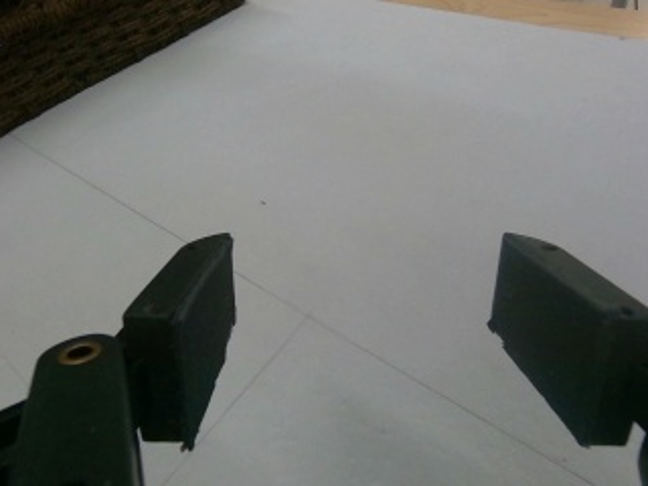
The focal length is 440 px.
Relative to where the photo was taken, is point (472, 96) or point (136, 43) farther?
point (136, 43)

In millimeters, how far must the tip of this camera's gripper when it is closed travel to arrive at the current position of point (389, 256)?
94

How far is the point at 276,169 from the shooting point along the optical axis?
0.258 metres

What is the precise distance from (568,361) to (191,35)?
419 mm

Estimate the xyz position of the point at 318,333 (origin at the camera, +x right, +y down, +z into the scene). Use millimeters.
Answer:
(-2, 37, 183)

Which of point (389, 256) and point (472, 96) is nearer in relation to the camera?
point (389, 256)

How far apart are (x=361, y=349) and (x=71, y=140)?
0.260m

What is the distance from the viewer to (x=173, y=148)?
28.5cm

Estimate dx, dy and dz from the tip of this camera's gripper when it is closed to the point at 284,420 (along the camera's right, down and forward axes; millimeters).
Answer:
(-24, 58, 48)

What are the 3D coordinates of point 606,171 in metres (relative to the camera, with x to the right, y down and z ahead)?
(0.144, -0.037, 0.222)

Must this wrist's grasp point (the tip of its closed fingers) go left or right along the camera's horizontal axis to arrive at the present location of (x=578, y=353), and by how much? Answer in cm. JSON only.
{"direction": "right", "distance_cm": 3.4}

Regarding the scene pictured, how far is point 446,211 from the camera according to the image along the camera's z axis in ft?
0.715

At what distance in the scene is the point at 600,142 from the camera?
0.237m

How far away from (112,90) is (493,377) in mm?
345

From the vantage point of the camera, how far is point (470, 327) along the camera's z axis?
175 mm

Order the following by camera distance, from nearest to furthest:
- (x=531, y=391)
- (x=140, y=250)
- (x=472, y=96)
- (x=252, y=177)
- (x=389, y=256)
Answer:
(x=531, y=391) → (x=389, y=256) → (x=140, y=250) → (x=252, y=177) → (x=472, y=96)

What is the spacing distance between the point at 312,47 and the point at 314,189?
17.1cm

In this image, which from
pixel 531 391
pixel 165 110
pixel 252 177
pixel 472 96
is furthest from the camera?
pixel 165 110

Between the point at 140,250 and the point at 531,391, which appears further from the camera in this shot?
the point at 140,250

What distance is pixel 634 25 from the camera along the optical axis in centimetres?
34.6

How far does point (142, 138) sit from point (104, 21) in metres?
0.126

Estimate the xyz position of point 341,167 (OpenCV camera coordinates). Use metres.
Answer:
(0.010, -0.043, 0.251)

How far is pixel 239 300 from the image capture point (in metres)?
0.199

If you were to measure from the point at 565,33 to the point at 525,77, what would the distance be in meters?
0.071

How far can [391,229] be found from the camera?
215 millimetres

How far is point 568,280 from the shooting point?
0.260ft

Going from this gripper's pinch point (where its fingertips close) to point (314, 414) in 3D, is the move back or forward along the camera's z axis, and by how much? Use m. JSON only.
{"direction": "forward", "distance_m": 0.048}
